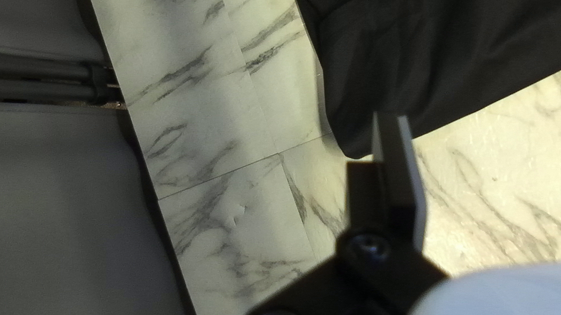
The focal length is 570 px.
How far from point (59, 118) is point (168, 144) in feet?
0.377

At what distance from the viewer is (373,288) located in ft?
0.306

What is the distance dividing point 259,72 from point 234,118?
0.057 metres

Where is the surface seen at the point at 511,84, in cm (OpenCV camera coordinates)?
(20.9, -6.6, 50.5)

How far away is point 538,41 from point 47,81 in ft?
1.590

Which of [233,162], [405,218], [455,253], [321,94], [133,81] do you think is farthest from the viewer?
[133,81]

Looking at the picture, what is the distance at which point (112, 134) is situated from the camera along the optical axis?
670 millimetres

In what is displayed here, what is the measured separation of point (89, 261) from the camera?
57.2cm

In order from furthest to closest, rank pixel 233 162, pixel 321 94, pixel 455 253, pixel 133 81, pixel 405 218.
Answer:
1. pixel 133 81
2. pixel 233 162
3. pixel 321 94
4. pixel 455 253
5. pixel 405 218

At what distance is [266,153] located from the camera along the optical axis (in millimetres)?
616

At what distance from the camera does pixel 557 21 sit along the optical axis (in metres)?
0.484

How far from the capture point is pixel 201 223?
2.124ft

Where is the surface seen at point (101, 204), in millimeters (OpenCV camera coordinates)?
(-184, 48, 615)

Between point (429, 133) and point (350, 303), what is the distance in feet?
1.557

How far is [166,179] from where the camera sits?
2.169 feet

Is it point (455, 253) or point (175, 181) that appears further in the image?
point (175, 181)

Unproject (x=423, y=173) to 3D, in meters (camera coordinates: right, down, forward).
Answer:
(0.140, 0.016, 0.555)

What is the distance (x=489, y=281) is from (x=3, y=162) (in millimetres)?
528

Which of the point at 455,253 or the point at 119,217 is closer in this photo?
the point at 455,253

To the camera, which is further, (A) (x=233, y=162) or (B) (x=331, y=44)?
(A) (x=233, y=162)

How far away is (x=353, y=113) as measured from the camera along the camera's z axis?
544mm

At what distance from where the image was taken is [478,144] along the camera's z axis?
53.4 cm

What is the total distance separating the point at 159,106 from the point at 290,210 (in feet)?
0.629
